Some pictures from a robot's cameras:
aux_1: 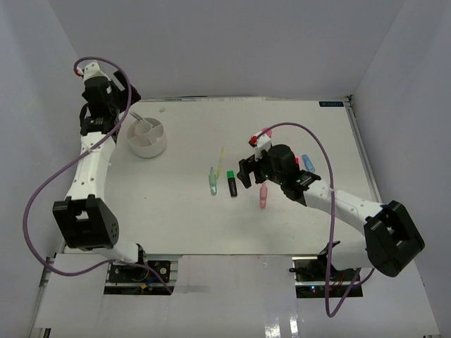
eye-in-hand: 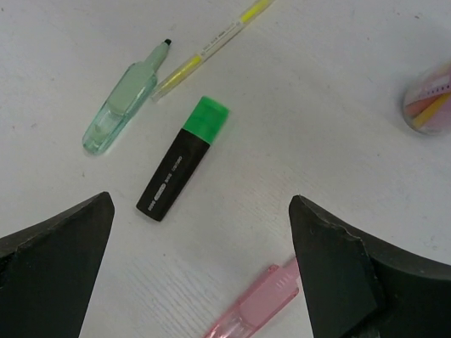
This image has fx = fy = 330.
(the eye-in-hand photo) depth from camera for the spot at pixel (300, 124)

Around 0.273 meters

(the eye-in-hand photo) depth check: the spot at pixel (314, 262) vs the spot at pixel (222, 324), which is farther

The spot at pixel (222, 324)

